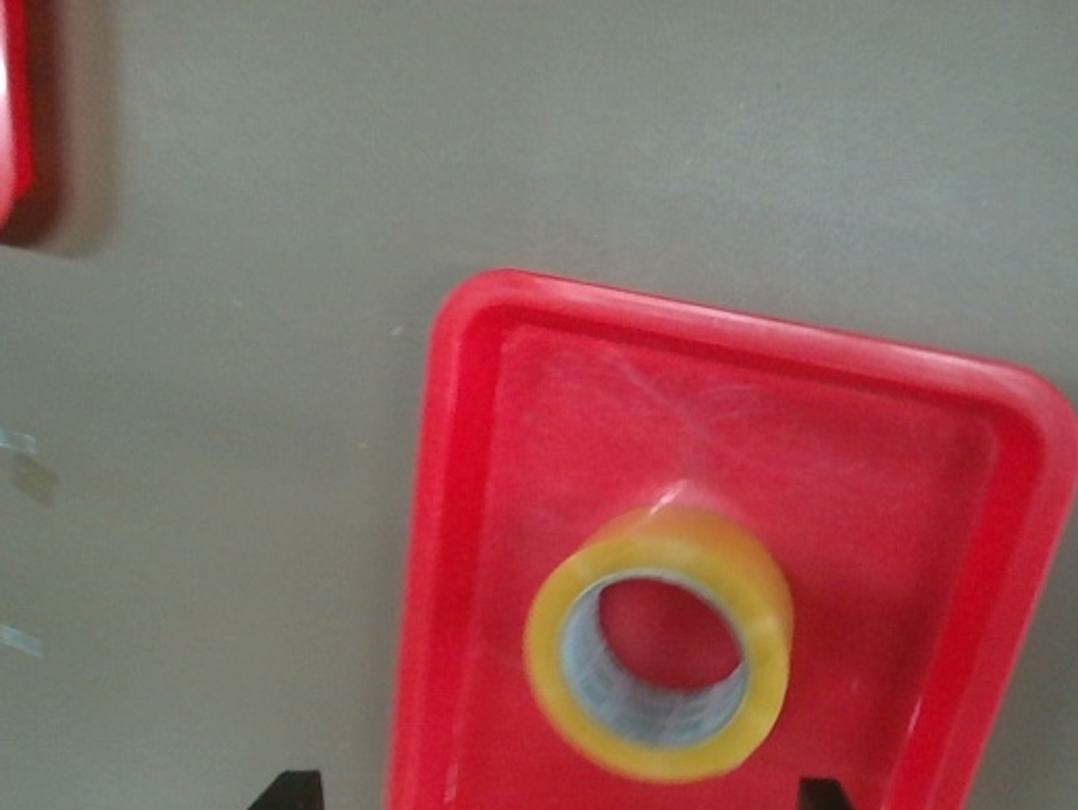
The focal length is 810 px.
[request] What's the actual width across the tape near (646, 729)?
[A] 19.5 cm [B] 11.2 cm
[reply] [B] 11.2 cm
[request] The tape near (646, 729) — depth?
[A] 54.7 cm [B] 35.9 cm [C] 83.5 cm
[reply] [B] 35.9 cm
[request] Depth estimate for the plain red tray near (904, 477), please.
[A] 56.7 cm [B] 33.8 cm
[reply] [B] 33.8 cm
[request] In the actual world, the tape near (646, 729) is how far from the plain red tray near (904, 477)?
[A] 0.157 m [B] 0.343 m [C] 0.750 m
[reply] [A] 0.157 m
